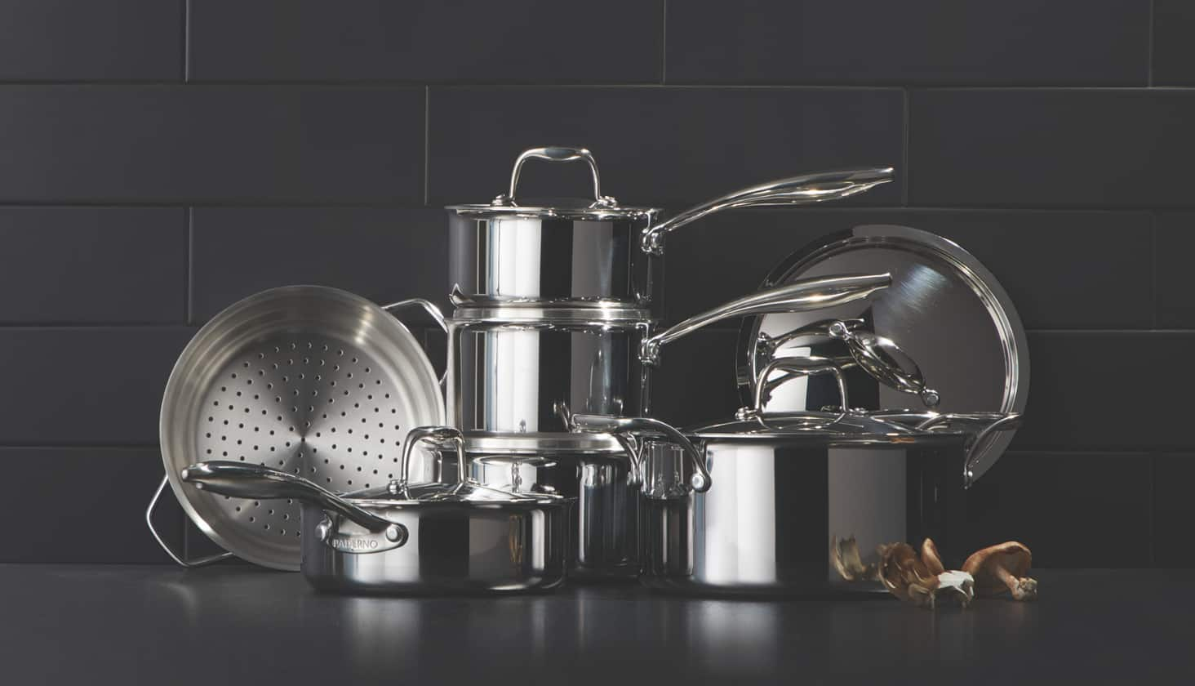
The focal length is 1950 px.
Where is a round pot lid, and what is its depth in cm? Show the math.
Location: (906, 316)
Edge pixels: (748, 318), (1028, 351)
Size in the image = √((1028 − 748)² + (351 − 318)²) = 282 px
True size ≈ 23.6 cm
Distance from the camera = focal length × true size ÷ size in the image = 1950 × 23.6 ÷ 282 = 163.2 cm
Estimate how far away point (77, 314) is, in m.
1.679
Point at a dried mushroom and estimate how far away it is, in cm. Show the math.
Location: (921, 575)
Edge pixels: (881, 559), (973, 594)
Size in the image = √((973 − 881)² + (594 − 559)²) = 98 px
True size ≈ 7.0 cm
Distance from the camera = focal length × true size ÷ size in the image = 1950 × 7.0 ÷ 98 = 139.3 cm
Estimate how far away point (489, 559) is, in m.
1.395
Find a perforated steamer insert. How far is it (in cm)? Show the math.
Location: (294, 407)
Edge pixels: (177, 494), (404, 327)
Size in the image = √((404 − 177)² + (494 − 327)²) = 282 px
True size ≈ 23.2 cm
Distance from the camera = focal length × true size ÷ size in the image = 1950 × 23.2 ÷ 282 = 160.4 cm
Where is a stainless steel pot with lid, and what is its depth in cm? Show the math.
Location: (796, 495)
Edge pixels: (641, 513), (1019, 420)
Size in the image = √((1019 − 641)² + (513 − 420)²) = 389 px
True size ≈ 27.6 cm
Distance from the camera = focal length × true size ÷ size in the image = 1950 × 27.6 ÷ 389 = 138.4 cm
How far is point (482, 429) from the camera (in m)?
1.479
